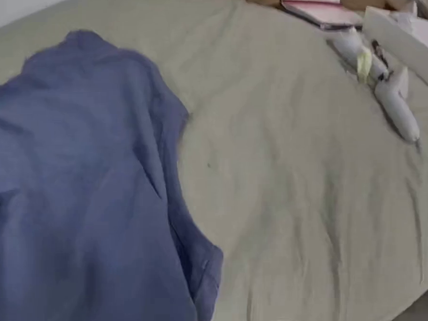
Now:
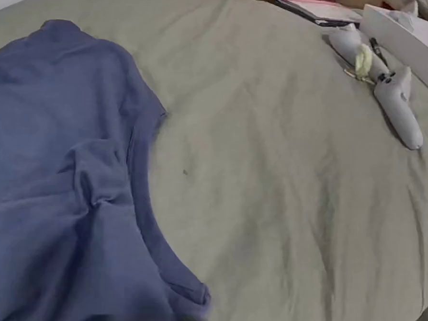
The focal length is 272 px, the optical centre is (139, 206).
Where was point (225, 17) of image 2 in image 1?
[236, 24]
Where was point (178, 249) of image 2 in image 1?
[206, 227]
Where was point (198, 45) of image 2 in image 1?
[214, 53]
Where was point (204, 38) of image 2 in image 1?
[219, 46]
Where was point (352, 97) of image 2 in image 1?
[354, 97]
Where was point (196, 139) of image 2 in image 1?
[216, 137]
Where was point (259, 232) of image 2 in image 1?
[274, 213]
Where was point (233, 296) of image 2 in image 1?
[254, 265]
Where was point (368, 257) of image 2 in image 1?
[369, 234]
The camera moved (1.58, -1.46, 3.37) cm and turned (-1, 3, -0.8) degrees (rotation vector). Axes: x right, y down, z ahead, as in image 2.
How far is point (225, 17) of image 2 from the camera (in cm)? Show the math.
In image 1: (236, 24)
Lens distortion: too large to triangulate
Depth ≈ 37.8 cm
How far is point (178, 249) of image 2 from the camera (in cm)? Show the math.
In image 1: (206, 227)
Lens distortion: small
With the camera's turn undone = (206, 227) rotated by (1, -3, 0.8) degrees = (191, 223)
Shift in y = 223 − 249 = -26 px
Pixels from centre = 223 − 206 = 17 px
Depth = (focal length × move down − pixels from centre × move ahead) / shift = (272 × (-1.46) − 17 × 3.37) / (-26) = (-397.12 − 57.29) / (-26) = -454.41 / (-26) = 17.5 cm
